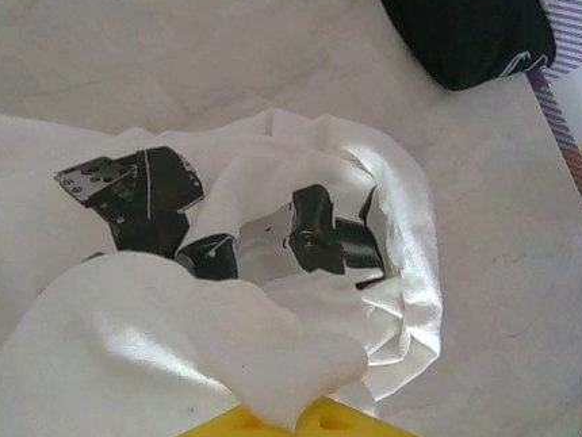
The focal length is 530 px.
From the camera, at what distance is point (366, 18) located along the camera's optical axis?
1.592 feet

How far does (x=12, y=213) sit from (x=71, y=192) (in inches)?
0.98

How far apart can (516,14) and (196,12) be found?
37.7cm

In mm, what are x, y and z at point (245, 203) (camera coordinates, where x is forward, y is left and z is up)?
(294, 25, 8)

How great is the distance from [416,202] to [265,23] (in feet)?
0.595

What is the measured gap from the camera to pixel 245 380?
8.2cm

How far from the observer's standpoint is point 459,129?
515 mm

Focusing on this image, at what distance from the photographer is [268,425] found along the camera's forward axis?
0.080 metres

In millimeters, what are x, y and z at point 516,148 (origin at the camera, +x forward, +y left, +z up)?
(564, -239, 75)

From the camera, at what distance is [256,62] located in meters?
0.393

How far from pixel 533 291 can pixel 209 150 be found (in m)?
0.362

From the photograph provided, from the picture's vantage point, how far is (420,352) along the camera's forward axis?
36.1 centimetres

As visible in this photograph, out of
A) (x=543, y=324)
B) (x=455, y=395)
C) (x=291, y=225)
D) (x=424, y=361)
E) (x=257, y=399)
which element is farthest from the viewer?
(x=543, y=324)

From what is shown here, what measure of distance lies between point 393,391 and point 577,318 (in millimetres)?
281

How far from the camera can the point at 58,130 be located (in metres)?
0.282

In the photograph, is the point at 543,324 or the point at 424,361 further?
the point at 543,324

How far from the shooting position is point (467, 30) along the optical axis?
0.500m

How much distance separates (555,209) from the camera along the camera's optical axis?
0.572 meters

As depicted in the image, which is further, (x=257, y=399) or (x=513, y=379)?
(x=513, y=379)

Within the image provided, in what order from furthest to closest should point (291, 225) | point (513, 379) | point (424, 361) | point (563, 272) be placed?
point (563, 272)
point (513, 379)
point (424, 361)
point (291, 225)

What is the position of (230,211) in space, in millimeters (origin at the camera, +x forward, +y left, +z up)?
(269, 30, 3)

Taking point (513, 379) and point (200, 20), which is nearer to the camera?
point (200, 20)

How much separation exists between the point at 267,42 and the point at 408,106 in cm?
14.8
